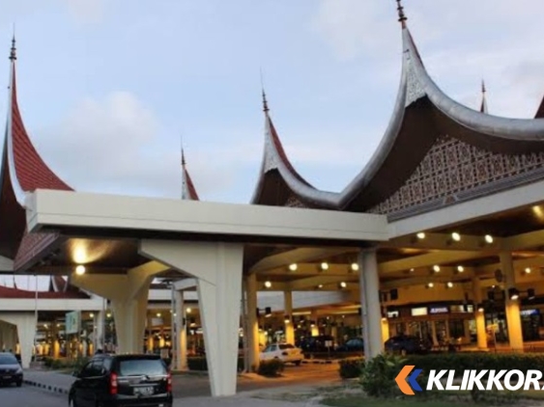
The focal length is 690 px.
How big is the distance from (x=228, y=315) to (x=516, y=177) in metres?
8.38

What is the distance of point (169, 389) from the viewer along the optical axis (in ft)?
48.8

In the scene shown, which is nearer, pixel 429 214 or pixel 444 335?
pixel 429 214

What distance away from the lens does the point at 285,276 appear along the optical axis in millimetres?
35864

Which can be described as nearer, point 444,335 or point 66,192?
point 66,192

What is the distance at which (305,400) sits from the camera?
17018mm

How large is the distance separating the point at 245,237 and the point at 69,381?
16219mm

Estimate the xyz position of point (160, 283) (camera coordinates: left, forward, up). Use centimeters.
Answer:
(793, 4875, -569)

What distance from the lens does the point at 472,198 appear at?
58.7ft

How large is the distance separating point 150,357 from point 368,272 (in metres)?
9.08

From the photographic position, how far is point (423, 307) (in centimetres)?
4275

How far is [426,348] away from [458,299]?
668cm

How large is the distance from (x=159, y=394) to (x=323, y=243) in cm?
844

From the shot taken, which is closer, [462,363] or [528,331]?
[462,363]

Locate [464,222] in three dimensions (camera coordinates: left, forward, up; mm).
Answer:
(-5074, 18473, -499)

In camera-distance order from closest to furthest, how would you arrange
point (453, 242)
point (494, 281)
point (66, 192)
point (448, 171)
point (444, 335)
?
point (66, 192) < point (448, 171) < point (453, 242) < point (494, 281) < point (444, 335)

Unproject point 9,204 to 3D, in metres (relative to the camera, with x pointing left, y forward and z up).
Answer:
(9.31, 23.94, -0.05)

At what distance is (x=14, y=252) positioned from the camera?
88.0ft

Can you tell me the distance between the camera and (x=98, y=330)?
63375 millimetres

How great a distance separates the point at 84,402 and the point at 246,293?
49.9ft

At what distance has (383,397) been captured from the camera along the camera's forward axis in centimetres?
1602

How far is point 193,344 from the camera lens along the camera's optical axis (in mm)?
71424

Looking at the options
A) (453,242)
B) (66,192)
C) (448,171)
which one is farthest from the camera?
(453,242)
